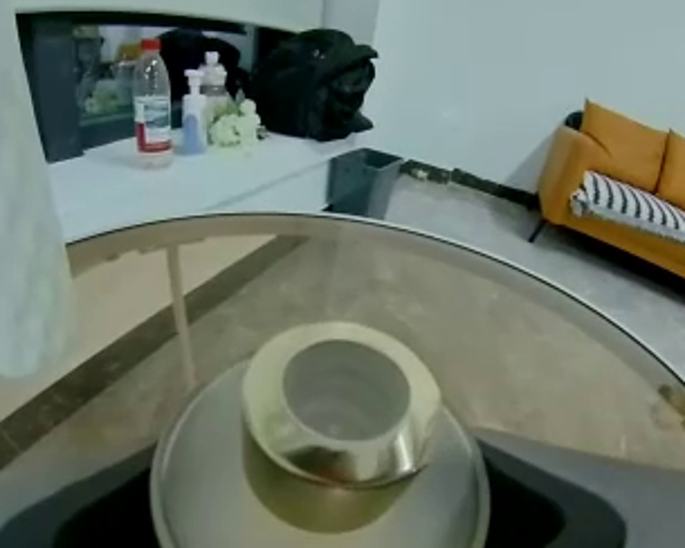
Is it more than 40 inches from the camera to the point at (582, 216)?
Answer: yes
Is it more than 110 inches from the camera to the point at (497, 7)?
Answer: no
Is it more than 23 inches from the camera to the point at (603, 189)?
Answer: yes
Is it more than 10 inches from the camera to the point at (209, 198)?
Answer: yes
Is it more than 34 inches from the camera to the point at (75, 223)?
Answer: no
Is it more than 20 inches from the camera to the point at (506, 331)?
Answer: no
